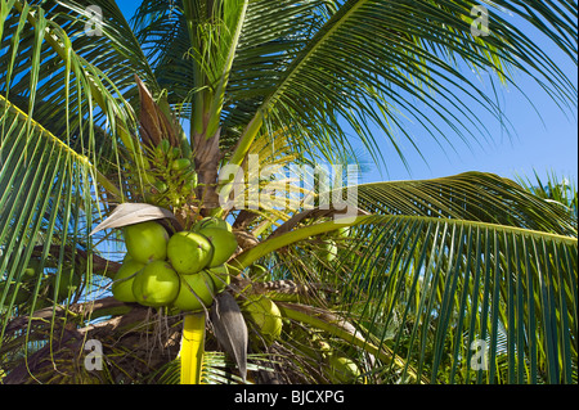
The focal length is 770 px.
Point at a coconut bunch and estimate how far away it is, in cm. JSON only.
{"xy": [175, 265], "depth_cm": 362.5}
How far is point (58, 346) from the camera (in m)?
3.88
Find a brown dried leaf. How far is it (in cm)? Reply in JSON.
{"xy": [134, 216], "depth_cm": 346.9}
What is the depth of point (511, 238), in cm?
356.7
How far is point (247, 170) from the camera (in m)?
4.54
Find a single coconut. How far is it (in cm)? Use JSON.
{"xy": [189, 252], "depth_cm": 358.4}
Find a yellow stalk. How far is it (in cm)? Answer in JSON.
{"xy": [192, 348], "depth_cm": 361.0}
